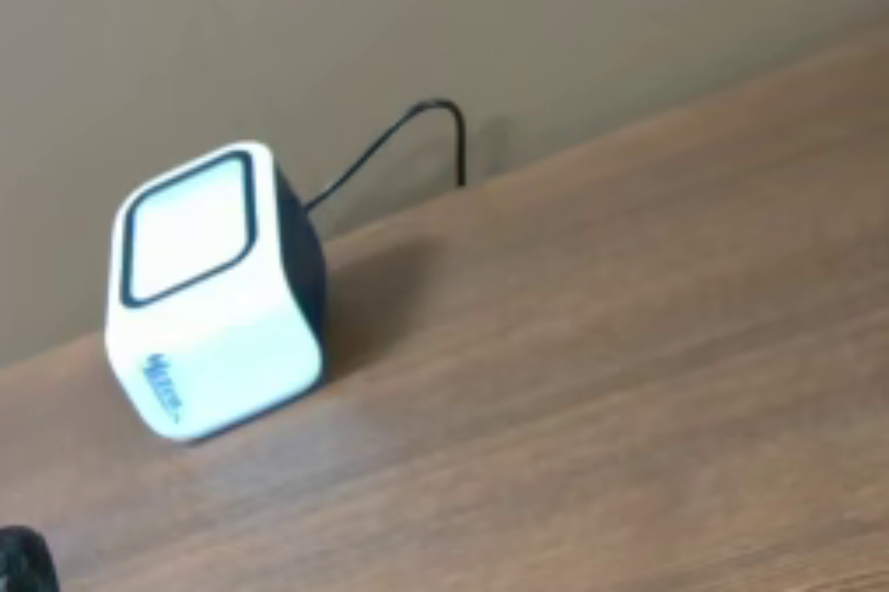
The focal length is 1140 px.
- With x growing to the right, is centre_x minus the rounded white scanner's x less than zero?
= no
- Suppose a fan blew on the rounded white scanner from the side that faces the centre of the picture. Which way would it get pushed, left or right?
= left
